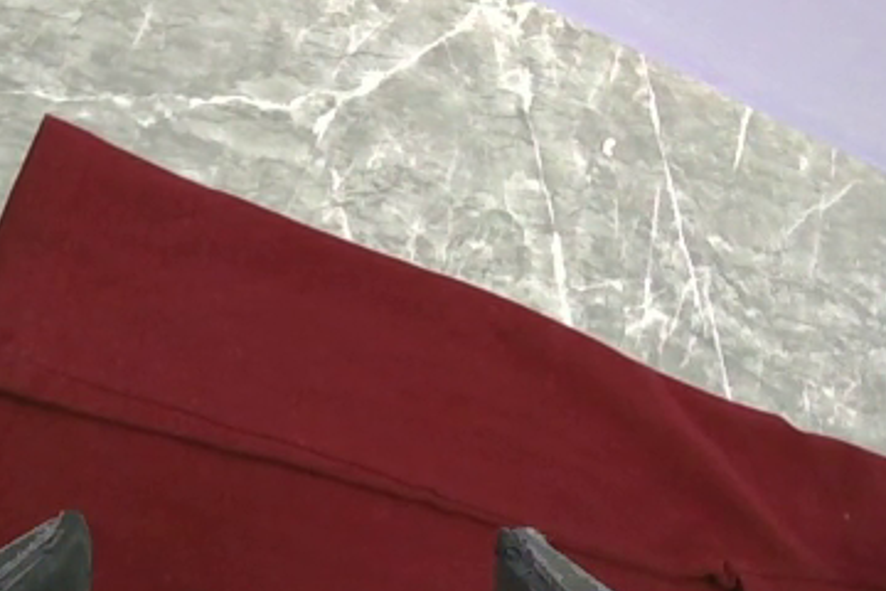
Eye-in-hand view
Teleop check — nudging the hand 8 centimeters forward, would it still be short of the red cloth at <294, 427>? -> yes
